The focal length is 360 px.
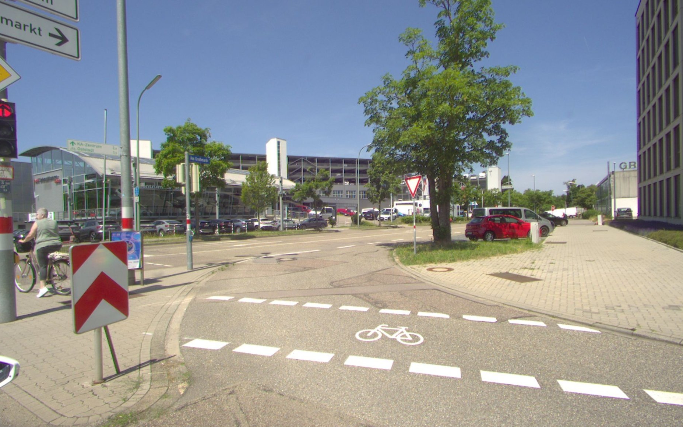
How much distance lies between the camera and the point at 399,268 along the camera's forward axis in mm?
11478

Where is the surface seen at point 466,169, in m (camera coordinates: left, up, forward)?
(-4.91, 1.66, 14.31)

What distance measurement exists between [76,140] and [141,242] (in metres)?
2.52

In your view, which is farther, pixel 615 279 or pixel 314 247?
pixel 314 247

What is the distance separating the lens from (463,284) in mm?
8492

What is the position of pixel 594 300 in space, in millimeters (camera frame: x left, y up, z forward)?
(-4647, -1547, 6641)

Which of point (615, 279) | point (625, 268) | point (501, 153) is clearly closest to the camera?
point (615, 279)

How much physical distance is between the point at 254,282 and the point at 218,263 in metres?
4.28

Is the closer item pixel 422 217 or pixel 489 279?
pixel 489 279

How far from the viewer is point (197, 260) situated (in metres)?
13.5

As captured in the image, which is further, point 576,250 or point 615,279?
point 576,250

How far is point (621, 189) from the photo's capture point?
5768 centimetres

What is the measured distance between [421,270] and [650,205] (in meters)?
39.0

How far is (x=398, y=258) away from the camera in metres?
13.3

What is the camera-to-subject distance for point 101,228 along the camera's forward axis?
25854mm

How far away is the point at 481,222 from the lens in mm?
19342

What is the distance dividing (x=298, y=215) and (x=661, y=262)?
1766 inches

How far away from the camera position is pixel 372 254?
1542 cm

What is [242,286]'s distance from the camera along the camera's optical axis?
27.3 ft

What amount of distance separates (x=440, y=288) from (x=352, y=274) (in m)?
2.71

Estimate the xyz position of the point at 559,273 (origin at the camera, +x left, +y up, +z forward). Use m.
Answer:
(-5.63, -1.48, 9.32)

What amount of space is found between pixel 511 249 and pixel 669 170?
85.8 ft

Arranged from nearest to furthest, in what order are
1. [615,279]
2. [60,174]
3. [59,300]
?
[59,300] → [615,279] → [60,174]
